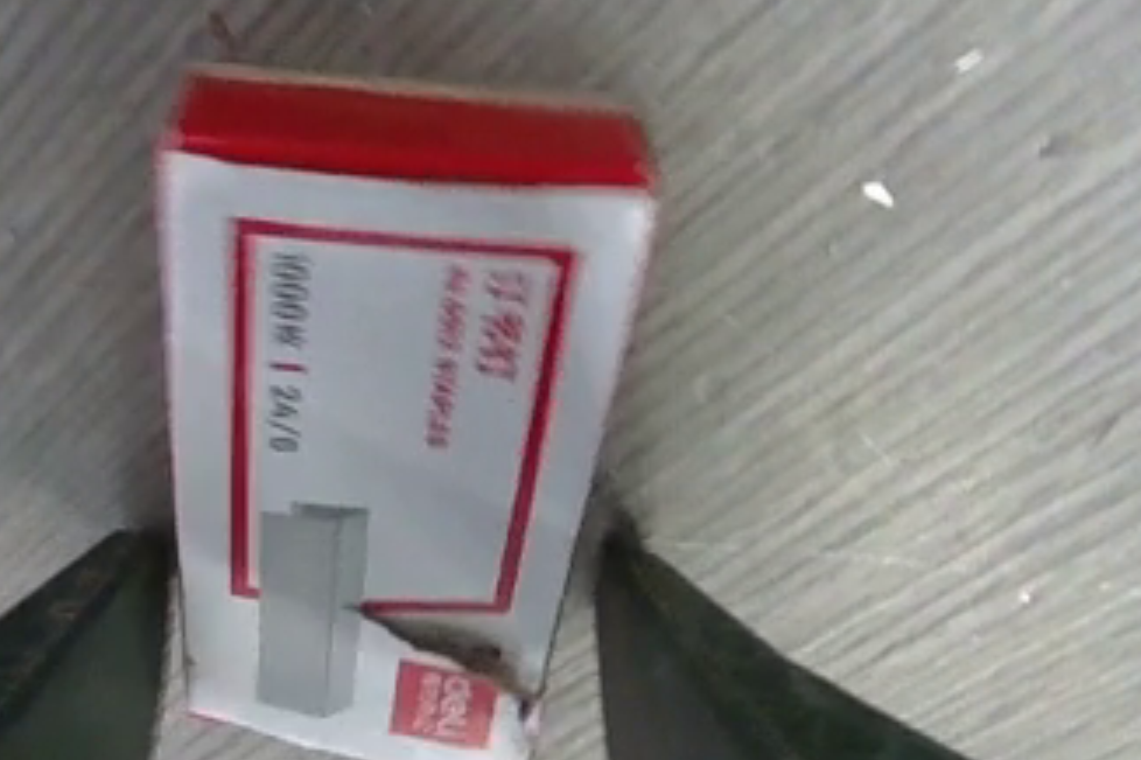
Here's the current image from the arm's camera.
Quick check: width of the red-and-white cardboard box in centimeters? 3.6
